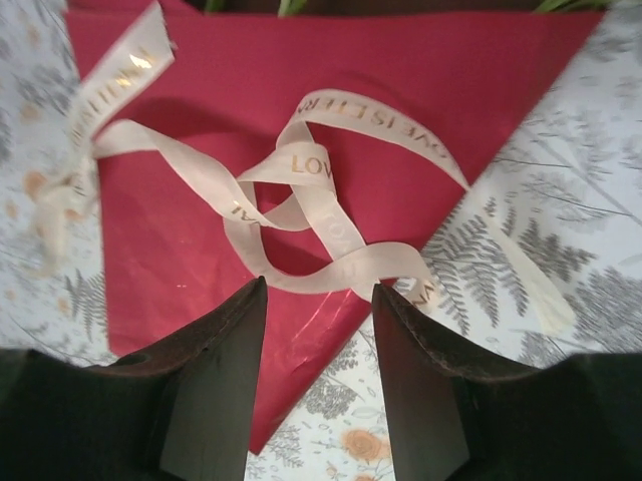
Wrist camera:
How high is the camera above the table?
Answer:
Roughly 0.253 metres.
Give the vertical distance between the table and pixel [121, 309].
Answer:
Roughly 0.047 metres.
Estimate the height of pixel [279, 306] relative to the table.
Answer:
Roughly 0.033 metres.
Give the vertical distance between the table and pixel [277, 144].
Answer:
Roughly 0.046 metres.
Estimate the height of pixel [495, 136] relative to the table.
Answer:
Roughly 0.028 metres.
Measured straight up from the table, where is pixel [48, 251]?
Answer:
Roughly 0.000 metres.
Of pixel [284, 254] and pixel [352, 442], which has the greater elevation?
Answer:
Pixel [284, 254].
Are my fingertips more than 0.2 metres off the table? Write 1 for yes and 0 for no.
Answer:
0.
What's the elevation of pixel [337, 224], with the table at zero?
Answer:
Roughly 0.036 metres.
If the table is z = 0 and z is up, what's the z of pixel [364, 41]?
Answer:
Roughly 0.050 metres.
